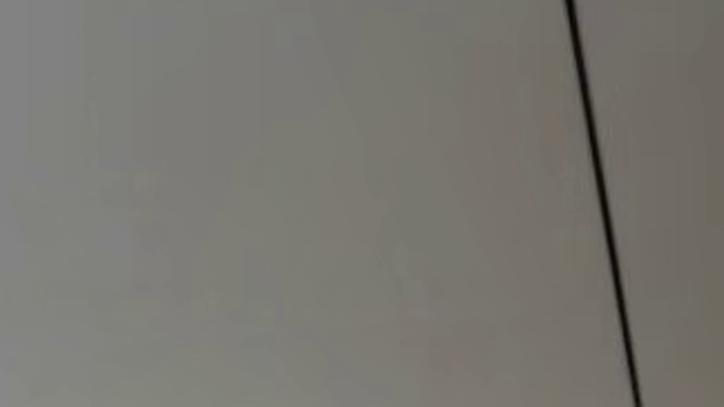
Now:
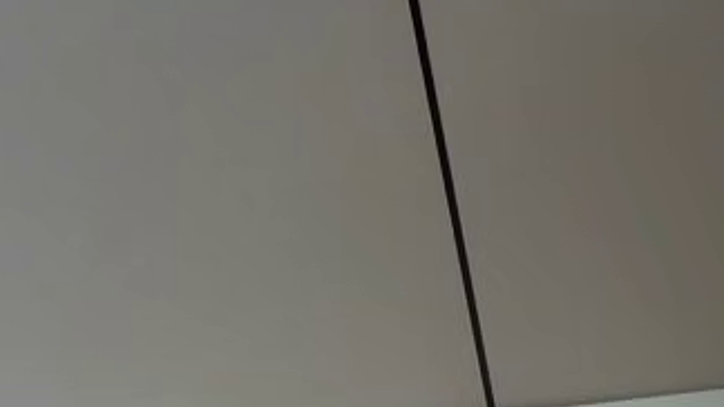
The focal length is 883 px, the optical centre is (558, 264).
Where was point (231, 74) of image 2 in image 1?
[459, 235]
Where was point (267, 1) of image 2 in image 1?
[499, 162]
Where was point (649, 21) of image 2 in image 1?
out of view
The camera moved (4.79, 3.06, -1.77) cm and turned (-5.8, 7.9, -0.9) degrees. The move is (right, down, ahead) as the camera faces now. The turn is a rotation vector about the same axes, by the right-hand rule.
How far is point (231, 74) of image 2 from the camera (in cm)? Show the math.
Same point in image 1: (459, 235)
Lens distortion: small
With the camera's turn undone = (459, 235) rotated by (5.8, -7.9, 0.9) degrees = (333, 140)
Shift in x = 333 − 231 = 102 px
Pixels from centre = 333 − 558 = -225 px
Depth = (focal length × move right − pixels from centre × move ahead) / shift = (883 × 4.79 − (-225) × (-1.77)) / 102 = (4229.57 − 398.25) / 102 = 3831.32 / 102 = 37.6 cm
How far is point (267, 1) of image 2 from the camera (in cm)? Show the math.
Same point in image 1: (499, 162)
Lens distortion: small
With the camera's turn undone = (499, 162) rotated by (5.8, -7.9, 0.9) degrees = (375, 65)
Shift in x = 375 − 267 = 108 px
Pixels from centre = 375 − 558 = -183 px
Depth = (focal length × move right − pixels from centre × move ahead) / shift = (883 × 4.79 − (-183) × (-1.77)) / 108 = (4229.57 − 323.91) / 108 = 3905.66 / 108 = 36.2 cm
